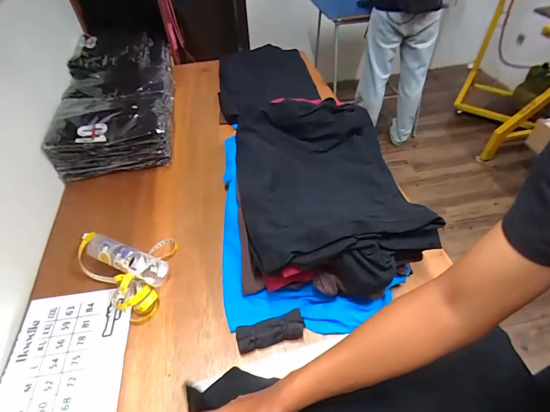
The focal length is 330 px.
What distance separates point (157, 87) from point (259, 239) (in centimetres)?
70.9

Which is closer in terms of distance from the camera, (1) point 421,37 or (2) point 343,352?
(2) point 343,352

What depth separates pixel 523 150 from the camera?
2270 millimetres

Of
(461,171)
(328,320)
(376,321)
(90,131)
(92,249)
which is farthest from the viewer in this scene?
(461,171)

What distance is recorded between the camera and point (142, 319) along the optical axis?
641 millimetres

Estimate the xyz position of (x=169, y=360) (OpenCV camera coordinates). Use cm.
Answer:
(-19.2, 28.1, 59.3)

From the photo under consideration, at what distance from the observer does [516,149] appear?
7.449ft

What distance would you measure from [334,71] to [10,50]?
7.037 feet

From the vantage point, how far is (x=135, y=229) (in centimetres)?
91.1

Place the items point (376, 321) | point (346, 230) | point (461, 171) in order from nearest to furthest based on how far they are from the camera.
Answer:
1. point (376, 321)
2. point (346, 230)
3. point (461, 171)

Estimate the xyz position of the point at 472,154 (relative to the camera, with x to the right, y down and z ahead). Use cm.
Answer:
(139.8, -36.6, 230.5)

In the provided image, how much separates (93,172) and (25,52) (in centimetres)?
45.9

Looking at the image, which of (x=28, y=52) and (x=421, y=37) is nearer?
(x=28, y=52)

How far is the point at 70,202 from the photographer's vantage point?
2.778 feet

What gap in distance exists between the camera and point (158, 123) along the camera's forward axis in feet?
2.910

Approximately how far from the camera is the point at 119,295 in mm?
670

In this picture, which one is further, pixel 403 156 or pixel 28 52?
pixel 403 156

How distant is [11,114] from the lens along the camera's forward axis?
42.85 inches

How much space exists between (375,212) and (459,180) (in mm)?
1794

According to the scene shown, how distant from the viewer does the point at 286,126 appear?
0.861 metres

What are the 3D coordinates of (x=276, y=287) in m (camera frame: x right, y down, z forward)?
(0.003, 0.156, 0.621)

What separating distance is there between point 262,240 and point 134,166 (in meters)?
0.538

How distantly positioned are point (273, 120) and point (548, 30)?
170.1 centimetres
